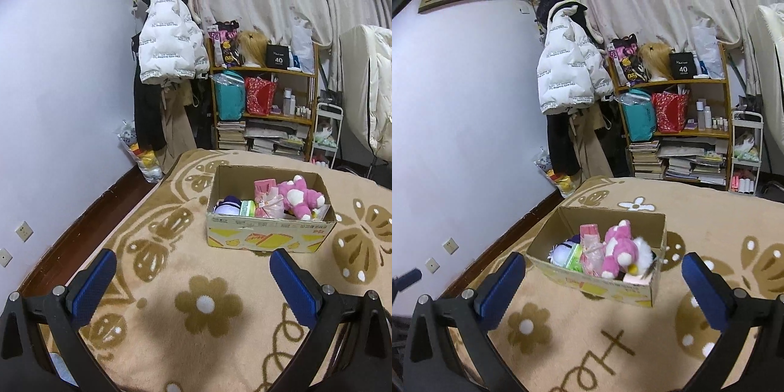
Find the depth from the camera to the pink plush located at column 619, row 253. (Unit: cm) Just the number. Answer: 25.1
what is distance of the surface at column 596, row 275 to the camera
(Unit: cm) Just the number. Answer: 31.3
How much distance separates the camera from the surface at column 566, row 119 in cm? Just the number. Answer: 111.5
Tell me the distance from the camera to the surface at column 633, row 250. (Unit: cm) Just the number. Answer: 25.5
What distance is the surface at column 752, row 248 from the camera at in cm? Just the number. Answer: 28.0
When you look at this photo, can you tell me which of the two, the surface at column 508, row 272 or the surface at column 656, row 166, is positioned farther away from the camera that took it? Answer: surface at column 656, row 166
